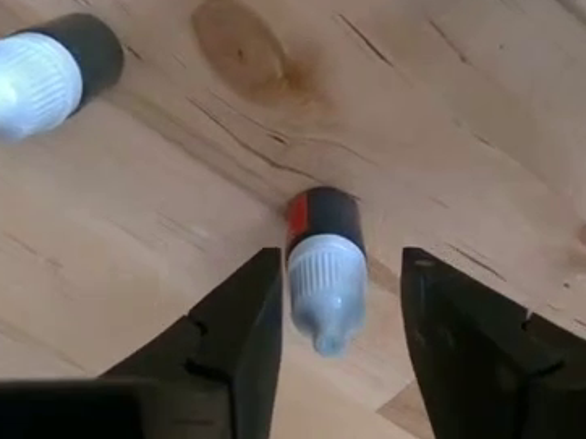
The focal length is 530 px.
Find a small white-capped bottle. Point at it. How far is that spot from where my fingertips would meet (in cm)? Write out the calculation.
Where the fingertips would meet: at (342, 267), depth ≈ 10.9 cm
Small white-capped bottle: at (46, 68), depth ≈ 9.1 cm
Ahead = object depth − fingertip depth = 9.1 − 10.9 = -1.8 cm
Right of the fingertips ≈ -5.4 cm
Down from the fingertips ≈ -3.8 cm
Straight-line distance = √(ahead² + right² + down²) = √((-1.8)² + (-5.4)² + (-3.8)²) = 6.8 cm
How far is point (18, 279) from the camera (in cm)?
14.9
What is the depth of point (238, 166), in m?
0.133
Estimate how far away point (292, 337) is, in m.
0.155
